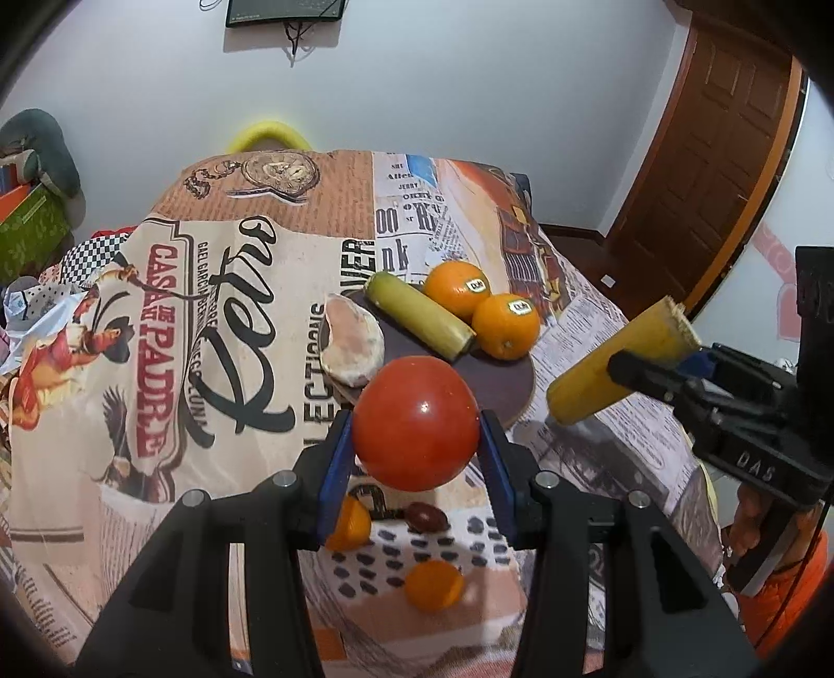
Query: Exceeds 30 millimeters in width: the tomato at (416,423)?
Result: Yes
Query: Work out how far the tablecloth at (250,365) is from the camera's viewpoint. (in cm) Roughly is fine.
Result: 24 centimeters
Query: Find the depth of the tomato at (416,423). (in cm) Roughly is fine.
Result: 10 centimeters
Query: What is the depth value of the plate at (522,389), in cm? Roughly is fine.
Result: 26 centimeters
